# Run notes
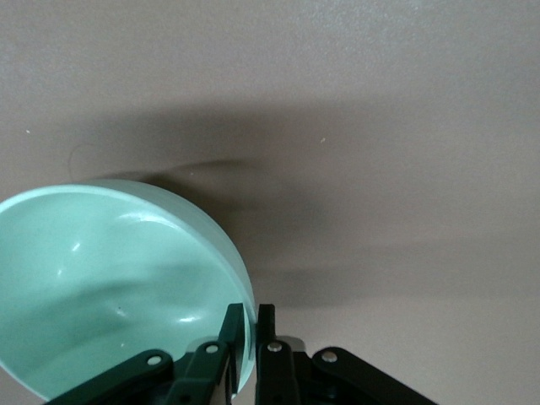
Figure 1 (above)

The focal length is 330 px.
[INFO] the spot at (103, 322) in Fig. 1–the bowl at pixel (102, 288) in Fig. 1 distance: 2.1 centimeters
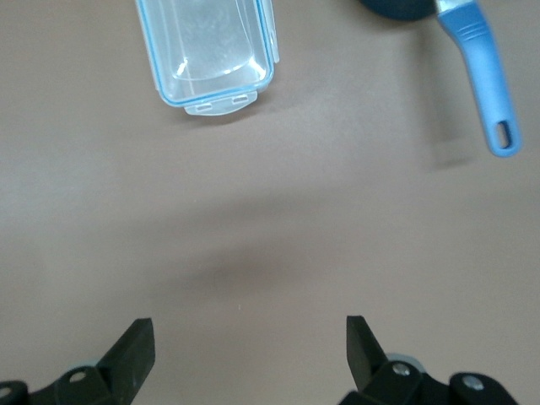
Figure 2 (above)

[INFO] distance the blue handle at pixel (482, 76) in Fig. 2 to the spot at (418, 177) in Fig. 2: 15.8 centimeters
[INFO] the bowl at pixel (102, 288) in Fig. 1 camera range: 19.1 centimeters
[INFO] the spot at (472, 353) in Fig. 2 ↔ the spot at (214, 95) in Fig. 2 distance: 50.7 centimeters
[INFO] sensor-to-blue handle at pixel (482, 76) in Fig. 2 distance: 31.0 centimeters
